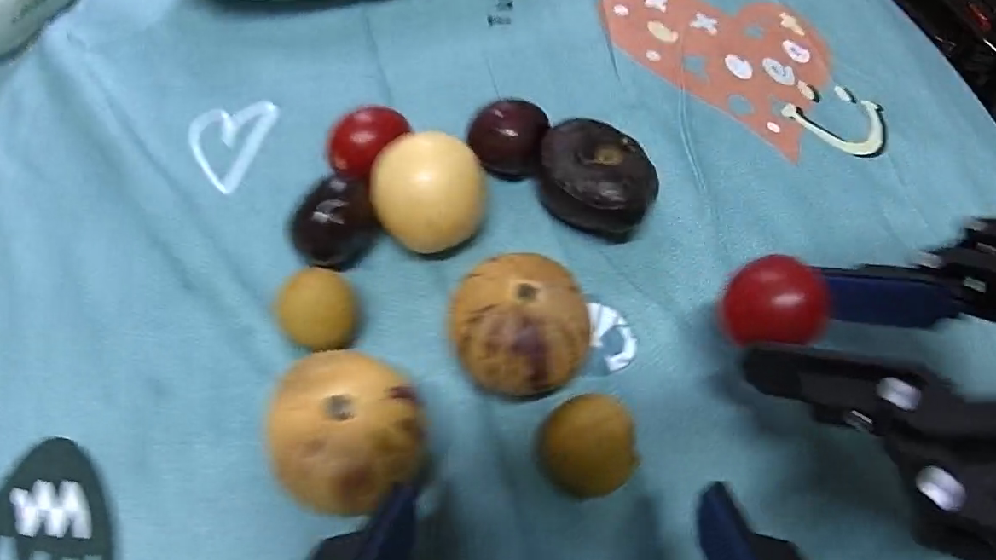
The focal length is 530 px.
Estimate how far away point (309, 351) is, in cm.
15.3
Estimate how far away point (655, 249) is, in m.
0.188
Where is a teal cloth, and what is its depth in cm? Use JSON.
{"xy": [130, 290], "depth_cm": 14.9}
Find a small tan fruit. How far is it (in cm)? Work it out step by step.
Location: (587, 445)
Endpoints: (581, 394), (593, 497)
Span in pixels = sqrt((593 - 581)**2 + (497 - 394)**2) = 104 px
Real span ~ 2.9 cm
Distance from the camera = focal length * real span / span in pixels = 530 * 2.9 / 104 = 14.8 cm
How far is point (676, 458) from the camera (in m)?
0.160
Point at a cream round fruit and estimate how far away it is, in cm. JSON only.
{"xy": [428, 191], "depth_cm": 15.1}
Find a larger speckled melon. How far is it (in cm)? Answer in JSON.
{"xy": [345, 430], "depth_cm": 11.9}
